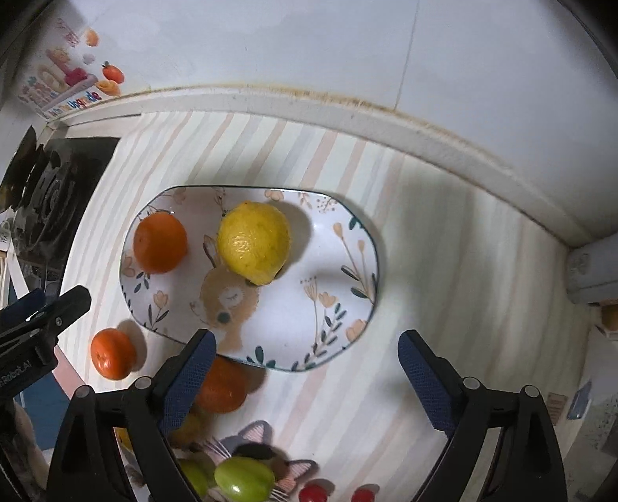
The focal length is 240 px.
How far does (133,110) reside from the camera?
315 millimetres

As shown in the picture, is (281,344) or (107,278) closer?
(281,344)

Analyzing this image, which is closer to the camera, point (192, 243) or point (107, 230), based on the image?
point (192, 243)

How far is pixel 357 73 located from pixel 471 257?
214mm

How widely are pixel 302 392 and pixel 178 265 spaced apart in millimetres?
182

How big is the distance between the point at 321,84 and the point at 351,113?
1.78 inches

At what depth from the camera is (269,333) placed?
20.7 centimetres

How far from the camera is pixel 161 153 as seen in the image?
0.936 ft

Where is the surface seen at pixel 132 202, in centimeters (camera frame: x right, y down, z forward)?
(-24.6, -7.2, 27.2)

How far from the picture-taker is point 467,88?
0.139 metres

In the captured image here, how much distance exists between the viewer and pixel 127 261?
0.224 meters

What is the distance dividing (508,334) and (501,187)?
6.53 inches

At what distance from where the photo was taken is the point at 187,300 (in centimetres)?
22.4

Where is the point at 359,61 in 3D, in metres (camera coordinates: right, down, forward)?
(0.045, -0.170, 0.166)

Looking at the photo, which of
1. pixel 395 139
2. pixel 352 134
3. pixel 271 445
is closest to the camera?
pixel 271 445

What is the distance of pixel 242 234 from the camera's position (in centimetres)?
17.2

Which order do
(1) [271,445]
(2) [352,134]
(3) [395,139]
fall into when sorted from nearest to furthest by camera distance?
(1) [271,445] → (3) [395,139] → (2) [352,134]

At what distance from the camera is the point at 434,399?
0.220 ft

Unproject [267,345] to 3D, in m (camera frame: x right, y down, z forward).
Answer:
(-0.036, 0.082, 0.199)

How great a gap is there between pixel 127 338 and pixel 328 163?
1.004 ft

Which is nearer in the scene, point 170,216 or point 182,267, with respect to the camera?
point 170,216

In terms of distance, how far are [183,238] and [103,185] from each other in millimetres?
260

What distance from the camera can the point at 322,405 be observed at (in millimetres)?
196
